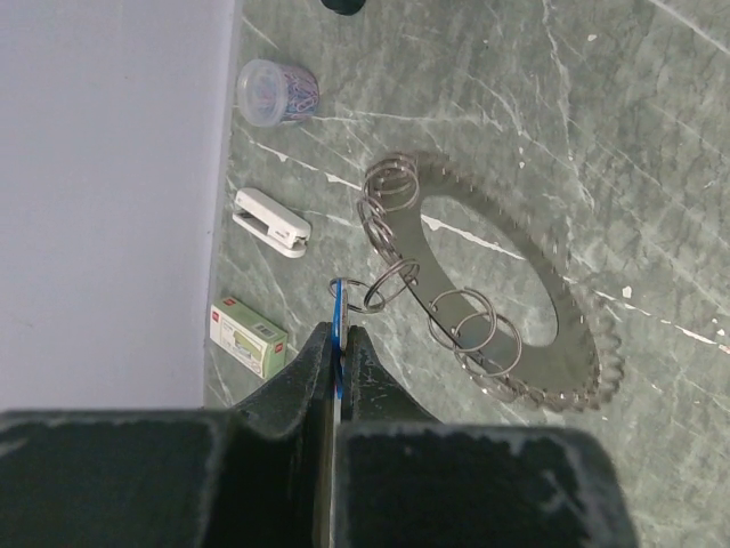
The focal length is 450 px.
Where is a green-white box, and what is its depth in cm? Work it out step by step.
Location: (242, 331)
Opposite edges: (232, 357), (262, 316)
Apparent size = sqrt((262 - 232)**2 + (357 - 316)**2) = 51 px
Physical size ~ 6.5 cm
Depth = focal length * physical size / apparent size = 450 * 6.5 / 51 = 57.4 cm
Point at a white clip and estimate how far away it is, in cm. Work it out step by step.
Location: (265, 217)
Opposite edges: (260, 238), (281, 206)
Apparent size = sqrt((281 - 260)**2 + (238 - 206)**2) = 38 px
Physical size ~ 4.3 cm
Depth = focal length * physical size / apparent size = 450 * 4.3 / 38 = 50.9 cm
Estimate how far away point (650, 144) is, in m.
0.293
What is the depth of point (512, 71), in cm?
33.3
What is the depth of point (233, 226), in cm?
57.0
